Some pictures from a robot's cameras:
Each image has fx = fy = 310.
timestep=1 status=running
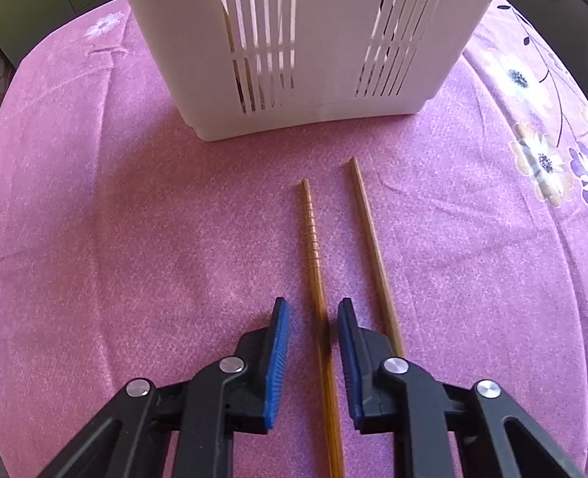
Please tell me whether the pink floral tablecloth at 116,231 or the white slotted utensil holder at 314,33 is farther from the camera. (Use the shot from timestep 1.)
the pink floral tablecloth

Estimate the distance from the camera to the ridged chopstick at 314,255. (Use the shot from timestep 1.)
0.134 meters

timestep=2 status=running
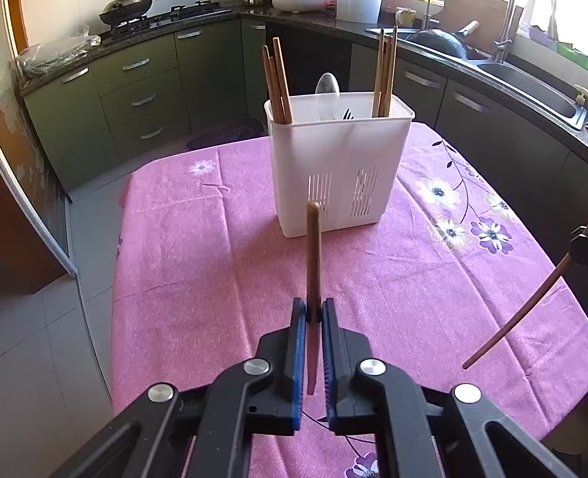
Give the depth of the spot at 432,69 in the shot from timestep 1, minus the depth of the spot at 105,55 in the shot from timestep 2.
-0.976 meters

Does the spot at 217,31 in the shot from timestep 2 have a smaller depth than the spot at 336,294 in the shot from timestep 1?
no

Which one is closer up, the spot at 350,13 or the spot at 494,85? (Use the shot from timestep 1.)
the spot at 350,13

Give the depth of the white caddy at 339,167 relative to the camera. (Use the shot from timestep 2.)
0.298 meters

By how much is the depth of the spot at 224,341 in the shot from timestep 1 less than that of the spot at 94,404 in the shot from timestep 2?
0.686 meters

